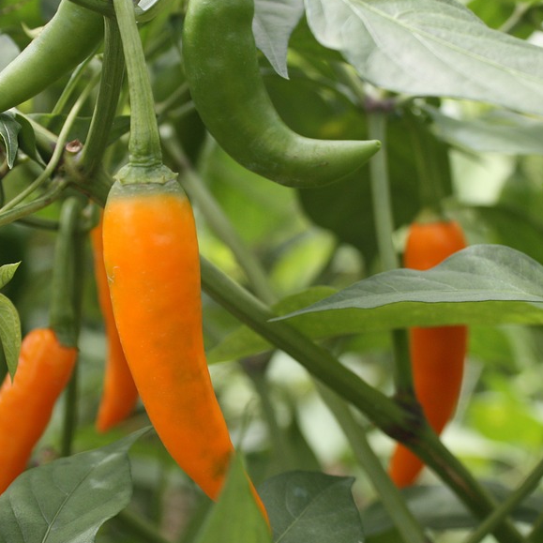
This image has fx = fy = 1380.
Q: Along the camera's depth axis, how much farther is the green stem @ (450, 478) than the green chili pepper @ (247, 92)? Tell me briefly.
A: Close to 3.5 in.
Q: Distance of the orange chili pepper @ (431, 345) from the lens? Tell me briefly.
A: It's 15.7 in away.
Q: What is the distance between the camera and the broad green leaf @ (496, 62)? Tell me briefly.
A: 10.2 in from the camera.
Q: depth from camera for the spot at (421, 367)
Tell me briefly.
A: Maybe 15.9 in.
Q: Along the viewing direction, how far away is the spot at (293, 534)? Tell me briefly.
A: The spot at (293, 534) sits about 12.7 in away.
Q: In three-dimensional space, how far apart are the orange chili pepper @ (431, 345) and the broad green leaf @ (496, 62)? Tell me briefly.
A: Straight line: 5.9 in.
